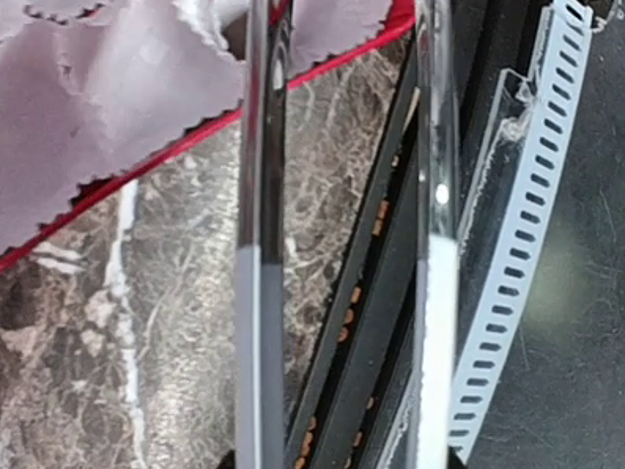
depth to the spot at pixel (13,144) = 16 centimeters
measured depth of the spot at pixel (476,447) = 30 centimeters
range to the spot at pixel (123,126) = 17 centimeters
